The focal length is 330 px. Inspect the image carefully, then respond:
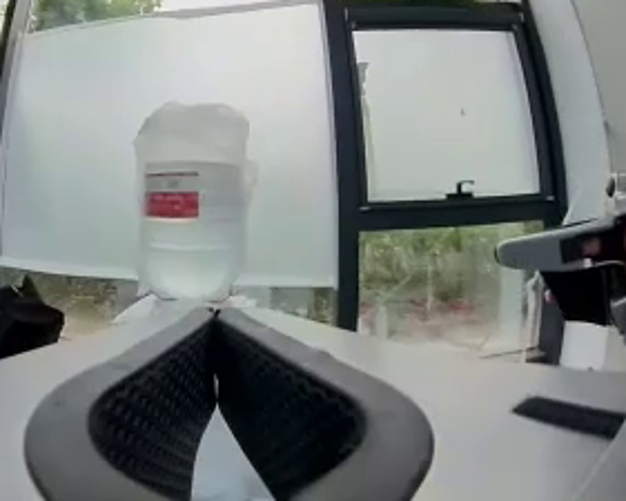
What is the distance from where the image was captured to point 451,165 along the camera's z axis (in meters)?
1.339

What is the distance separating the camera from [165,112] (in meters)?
0.615

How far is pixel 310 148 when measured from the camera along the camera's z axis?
131.5cm

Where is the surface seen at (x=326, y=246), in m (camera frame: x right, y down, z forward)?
(0.052, -0.017, 1.373)

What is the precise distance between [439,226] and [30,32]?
2212 mm

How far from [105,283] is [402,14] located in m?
1.732

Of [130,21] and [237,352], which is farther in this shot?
[130,21]

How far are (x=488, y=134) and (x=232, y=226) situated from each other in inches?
45.97

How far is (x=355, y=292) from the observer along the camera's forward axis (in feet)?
4.276

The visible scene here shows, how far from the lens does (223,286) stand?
0.766 metres

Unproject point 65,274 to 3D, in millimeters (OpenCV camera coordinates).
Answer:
(-1091, 178, 1297)

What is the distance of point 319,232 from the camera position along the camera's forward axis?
1363 millimetres

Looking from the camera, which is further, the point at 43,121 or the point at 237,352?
the point at 43,121

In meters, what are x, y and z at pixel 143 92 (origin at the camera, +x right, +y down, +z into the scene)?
(-0.715, -0.668, 1.208)

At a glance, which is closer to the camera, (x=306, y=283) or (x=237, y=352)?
(x=237, y=352)

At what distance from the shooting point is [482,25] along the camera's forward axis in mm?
1265

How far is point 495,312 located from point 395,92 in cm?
103.0

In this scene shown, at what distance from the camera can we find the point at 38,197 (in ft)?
4.034

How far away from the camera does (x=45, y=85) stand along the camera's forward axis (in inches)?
45.12

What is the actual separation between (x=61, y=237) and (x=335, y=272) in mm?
1209

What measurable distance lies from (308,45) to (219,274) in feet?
3.476
